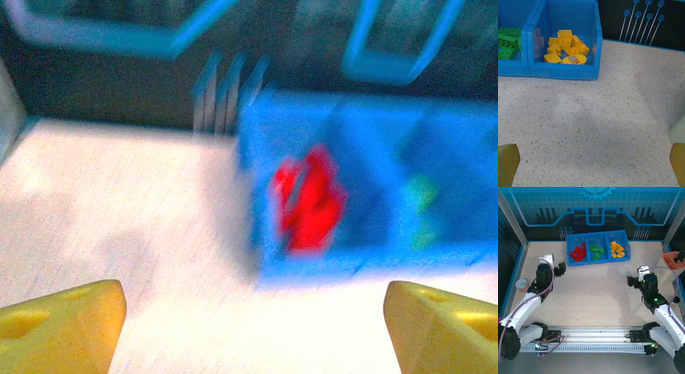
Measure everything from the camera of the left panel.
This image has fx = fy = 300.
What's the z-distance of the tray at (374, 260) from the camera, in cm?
32.2 cm
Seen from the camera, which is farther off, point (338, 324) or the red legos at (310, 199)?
the red legos at (310, 199)
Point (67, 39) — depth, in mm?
433 mm
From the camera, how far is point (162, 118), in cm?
52.4 cm
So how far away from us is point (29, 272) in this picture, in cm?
32.4 cm
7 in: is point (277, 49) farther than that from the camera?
yes
